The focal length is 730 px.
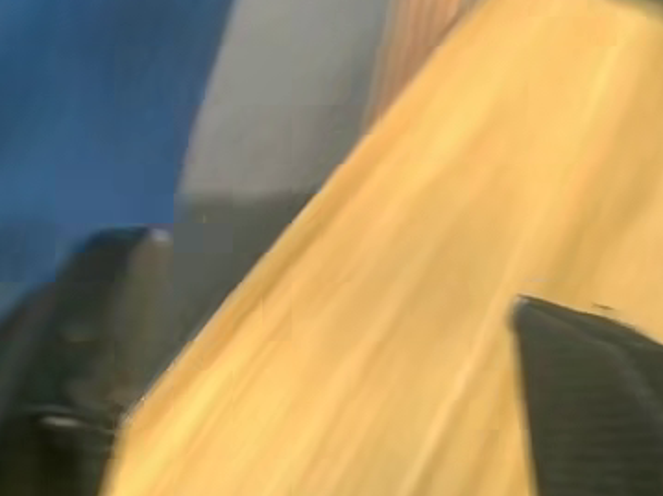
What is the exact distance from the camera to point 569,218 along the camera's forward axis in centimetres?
32.5

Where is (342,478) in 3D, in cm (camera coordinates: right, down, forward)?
(0.4, 8.3, 26.2)

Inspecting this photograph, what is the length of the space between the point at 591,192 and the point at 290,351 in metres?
0.153

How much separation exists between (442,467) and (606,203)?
0.472 feet

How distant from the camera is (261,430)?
0.903 feet

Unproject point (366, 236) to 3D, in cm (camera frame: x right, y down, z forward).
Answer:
(1.5, -0.5, 32.9)

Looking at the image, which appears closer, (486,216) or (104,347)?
(104,347)

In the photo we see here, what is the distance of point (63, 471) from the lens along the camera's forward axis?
0.066 metres

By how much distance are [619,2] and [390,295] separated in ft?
0.727

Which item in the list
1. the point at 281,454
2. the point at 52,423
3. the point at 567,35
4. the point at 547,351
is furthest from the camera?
the point at 567,35

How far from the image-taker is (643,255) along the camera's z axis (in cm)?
31.0

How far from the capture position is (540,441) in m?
0.096

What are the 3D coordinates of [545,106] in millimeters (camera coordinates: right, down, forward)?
(105, -70, 365)

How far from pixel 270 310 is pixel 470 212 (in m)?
0.101

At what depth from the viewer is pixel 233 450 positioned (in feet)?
0.890

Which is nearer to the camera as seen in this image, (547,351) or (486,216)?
(547,351)

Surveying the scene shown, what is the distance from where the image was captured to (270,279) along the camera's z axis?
319mm

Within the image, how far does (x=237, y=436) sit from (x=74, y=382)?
216 millimetres

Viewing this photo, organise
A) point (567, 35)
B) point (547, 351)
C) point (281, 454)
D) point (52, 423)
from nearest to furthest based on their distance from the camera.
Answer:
point (52, 423), point (547, 351), point (281, 454), point (567, 35)

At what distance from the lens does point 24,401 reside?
6.4 cm

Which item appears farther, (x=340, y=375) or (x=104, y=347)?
(x=340, y=375)

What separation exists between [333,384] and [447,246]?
83mm

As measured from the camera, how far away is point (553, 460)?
3.63 inches
